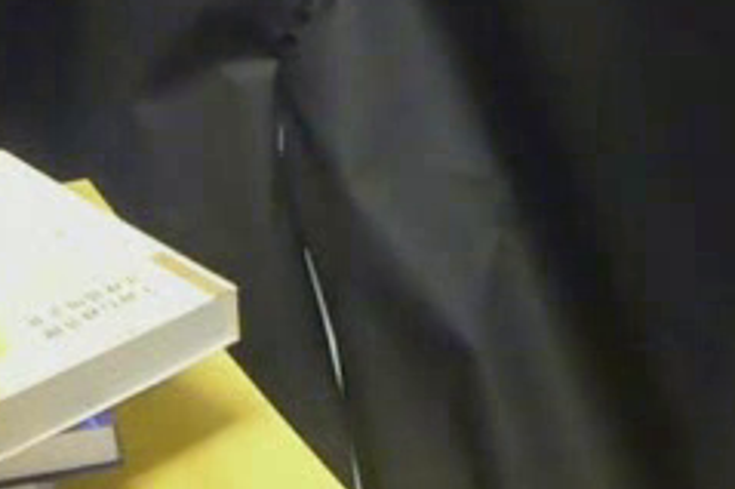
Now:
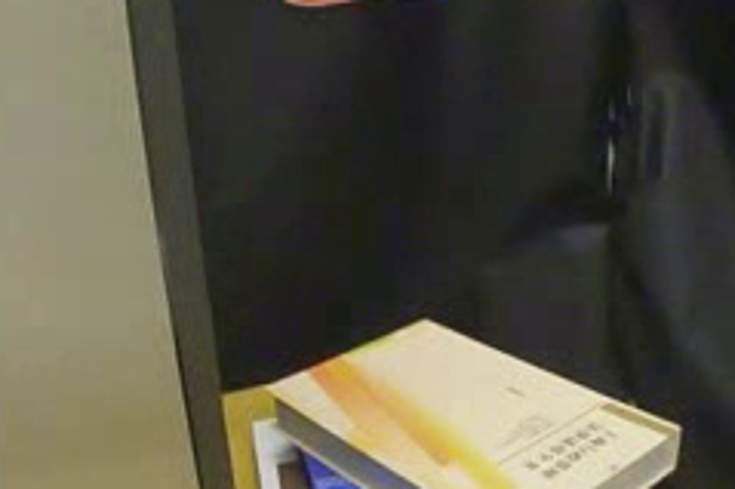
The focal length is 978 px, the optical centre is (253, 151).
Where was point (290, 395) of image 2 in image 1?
out of view
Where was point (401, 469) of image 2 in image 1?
out of view
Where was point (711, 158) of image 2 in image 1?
out of view
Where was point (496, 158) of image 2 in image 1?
out of view
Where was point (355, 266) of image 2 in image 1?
out of view
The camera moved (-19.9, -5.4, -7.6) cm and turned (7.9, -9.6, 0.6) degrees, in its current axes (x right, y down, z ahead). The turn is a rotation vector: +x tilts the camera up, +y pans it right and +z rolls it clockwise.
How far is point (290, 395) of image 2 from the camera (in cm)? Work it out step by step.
Same point in image 1: out of view, so can't triangulate
Depth: about 67.2 cm
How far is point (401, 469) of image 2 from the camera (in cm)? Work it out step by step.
Same point in image 1: out of view, so can't triangulate
Depth: about 57.6 cm
